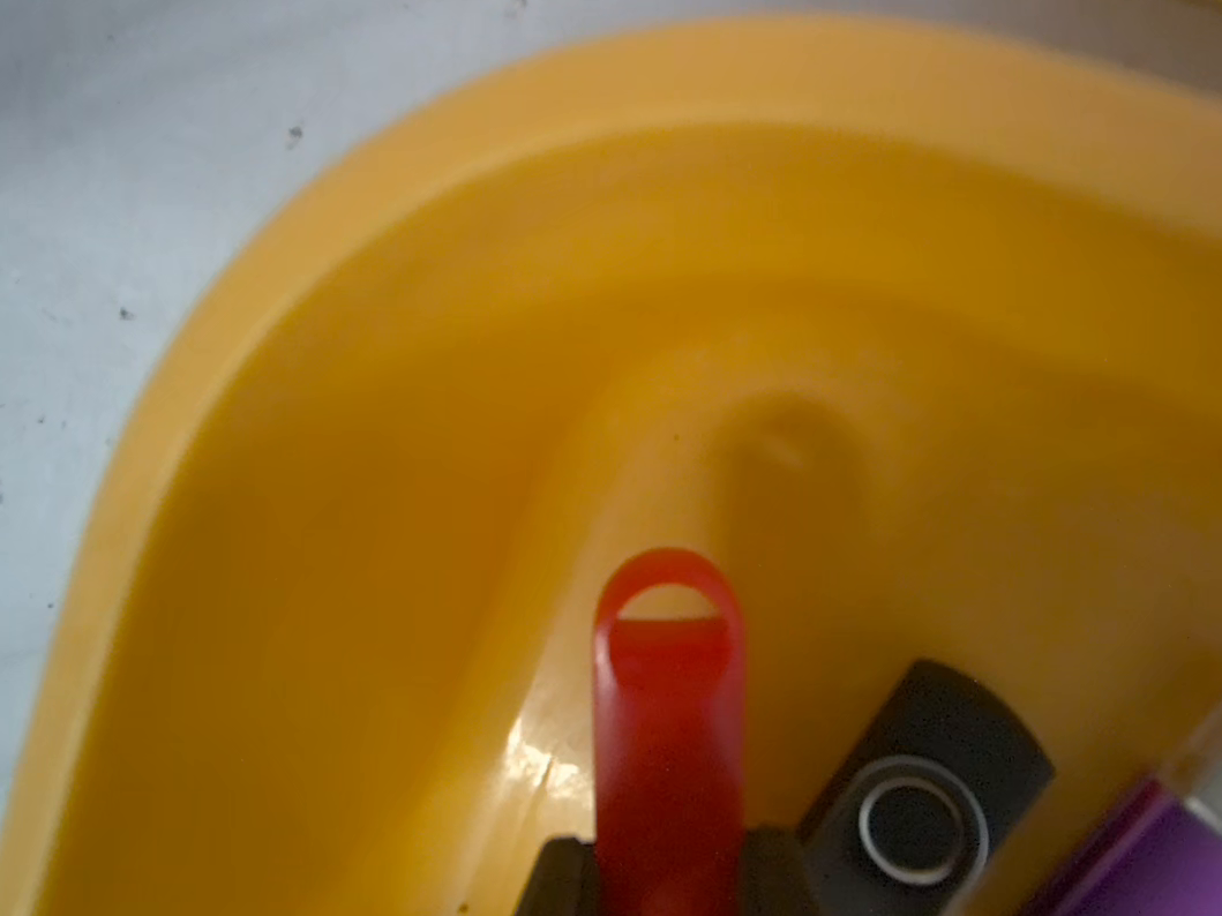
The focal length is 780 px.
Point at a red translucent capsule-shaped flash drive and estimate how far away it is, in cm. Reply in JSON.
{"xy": [686, 812], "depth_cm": 7.7}
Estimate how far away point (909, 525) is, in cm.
10.2
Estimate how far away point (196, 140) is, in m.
0.134
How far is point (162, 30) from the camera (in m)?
0.135
